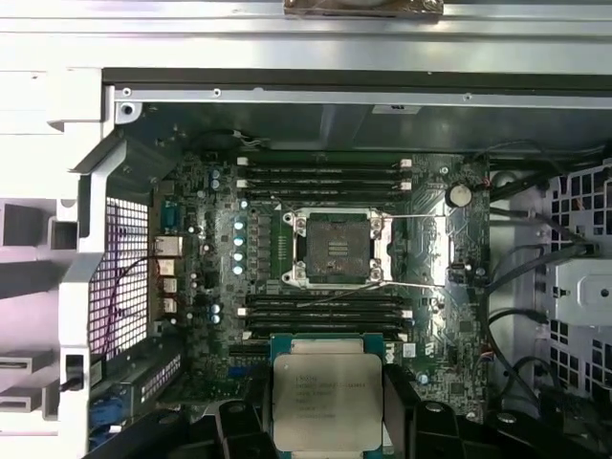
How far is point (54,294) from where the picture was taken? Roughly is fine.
About 0.37 m.
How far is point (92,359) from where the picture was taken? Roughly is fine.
About 0.21 m.
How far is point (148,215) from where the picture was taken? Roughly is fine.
About 0.32 m.
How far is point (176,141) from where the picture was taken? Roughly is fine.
About 0.30 m.
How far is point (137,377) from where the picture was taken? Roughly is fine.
About 0.26 m.
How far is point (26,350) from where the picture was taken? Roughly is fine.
About 0.37 m.
